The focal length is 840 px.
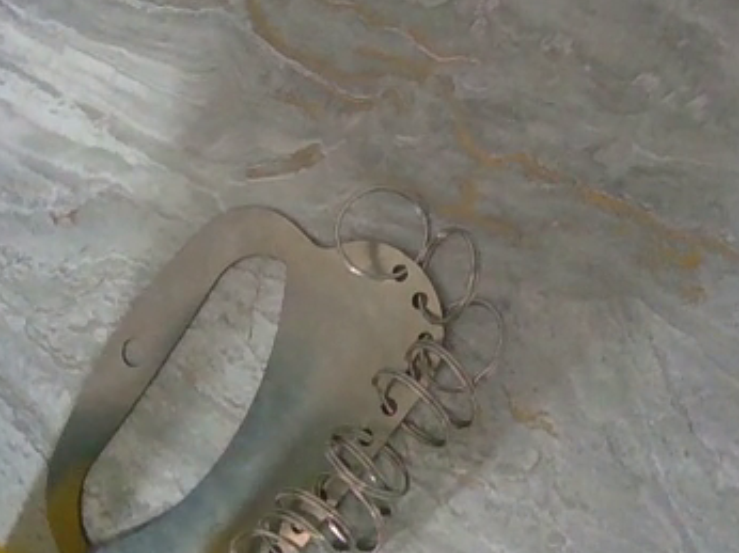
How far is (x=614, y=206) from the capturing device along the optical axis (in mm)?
183

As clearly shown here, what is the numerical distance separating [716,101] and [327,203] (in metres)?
0.095

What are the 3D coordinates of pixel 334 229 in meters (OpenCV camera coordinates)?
(-0.009, -0.012, 0.214)

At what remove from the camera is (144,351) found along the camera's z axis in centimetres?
24.2

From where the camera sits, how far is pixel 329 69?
0.216m

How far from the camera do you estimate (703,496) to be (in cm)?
17.5

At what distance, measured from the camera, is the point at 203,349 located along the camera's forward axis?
0.761ft

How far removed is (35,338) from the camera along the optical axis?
26.1 centimetres

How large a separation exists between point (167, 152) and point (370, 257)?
0.073 m

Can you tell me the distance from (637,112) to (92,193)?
160 millimetres

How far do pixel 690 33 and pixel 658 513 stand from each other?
102 mm

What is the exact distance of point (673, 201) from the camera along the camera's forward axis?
0.583 ft

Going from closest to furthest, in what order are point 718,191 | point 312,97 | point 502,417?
point 718,191, point 502,417, point 312,97

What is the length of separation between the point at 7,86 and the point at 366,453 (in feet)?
0.562

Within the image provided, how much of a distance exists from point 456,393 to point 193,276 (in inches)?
3.25

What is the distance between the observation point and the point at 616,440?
7.21 inches

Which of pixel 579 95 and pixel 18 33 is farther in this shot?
pixel 18 33

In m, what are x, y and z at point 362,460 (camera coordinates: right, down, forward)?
(-0.002, 0.045, 0.209)

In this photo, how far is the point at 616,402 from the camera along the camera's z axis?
183 millimetres

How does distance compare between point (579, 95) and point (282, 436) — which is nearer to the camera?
point (579, 95)

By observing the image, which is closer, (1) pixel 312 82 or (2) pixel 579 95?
(2) pixel 579 95

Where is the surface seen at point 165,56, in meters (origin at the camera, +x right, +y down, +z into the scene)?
(-0.060, -0.065, 0.241)

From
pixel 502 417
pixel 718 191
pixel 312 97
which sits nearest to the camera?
pixel 718 191
